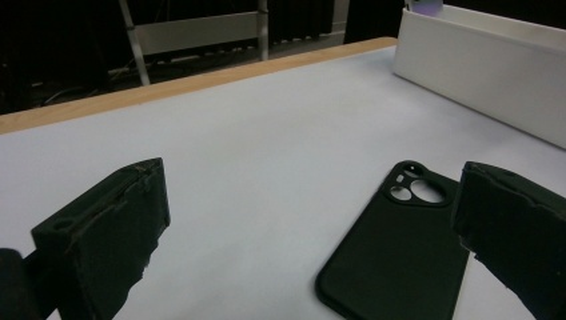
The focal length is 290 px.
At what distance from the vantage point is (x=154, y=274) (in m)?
0.188

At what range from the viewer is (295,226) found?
0.732ft

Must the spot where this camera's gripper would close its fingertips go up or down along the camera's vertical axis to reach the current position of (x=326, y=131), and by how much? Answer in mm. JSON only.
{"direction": "up", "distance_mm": 39}

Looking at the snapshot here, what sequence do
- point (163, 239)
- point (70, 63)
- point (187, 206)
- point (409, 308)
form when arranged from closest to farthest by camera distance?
1. point (409, 308)
2. point (163, 239)
3. point (187, 206)
4. point (70, 63)

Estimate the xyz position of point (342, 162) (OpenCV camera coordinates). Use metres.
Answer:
(0.060, 0.002, 0.287)

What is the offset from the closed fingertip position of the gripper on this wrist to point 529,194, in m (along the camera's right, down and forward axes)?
(0.048, 0.001, -0.044)

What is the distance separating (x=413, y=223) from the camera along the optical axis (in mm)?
216

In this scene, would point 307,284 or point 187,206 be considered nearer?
point 307,284

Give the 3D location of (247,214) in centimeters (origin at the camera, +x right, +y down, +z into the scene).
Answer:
(-2.7, 4.3, 23.1)

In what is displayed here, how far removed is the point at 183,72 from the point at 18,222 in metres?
1.876

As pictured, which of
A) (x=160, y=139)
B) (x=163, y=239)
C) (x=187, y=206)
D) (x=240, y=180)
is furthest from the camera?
(x=160, y=139)

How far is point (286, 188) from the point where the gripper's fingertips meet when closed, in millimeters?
143

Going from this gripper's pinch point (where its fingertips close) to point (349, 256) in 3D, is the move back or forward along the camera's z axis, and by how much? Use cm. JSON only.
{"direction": "forward", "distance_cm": 8.0}

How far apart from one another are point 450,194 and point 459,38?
0.228 metres

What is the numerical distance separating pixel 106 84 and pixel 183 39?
472mm

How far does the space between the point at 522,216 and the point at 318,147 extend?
0.781 feet

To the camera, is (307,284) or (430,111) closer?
(307,284)

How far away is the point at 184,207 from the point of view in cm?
23.4

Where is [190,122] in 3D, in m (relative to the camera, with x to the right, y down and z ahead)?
(-0.106, -0.044, 0.334)

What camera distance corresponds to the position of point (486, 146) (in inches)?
12.45

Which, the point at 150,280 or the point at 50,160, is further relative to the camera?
the point at 50,160

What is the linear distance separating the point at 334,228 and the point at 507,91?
28.2 centimetres

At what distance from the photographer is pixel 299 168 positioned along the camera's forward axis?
0.276 meters

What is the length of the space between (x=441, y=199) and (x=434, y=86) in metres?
0.230

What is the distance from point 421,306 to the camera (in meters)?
0.168

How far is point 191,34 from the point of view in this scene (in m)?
1.600

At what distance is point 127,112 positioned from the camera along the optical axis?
34.5 cm
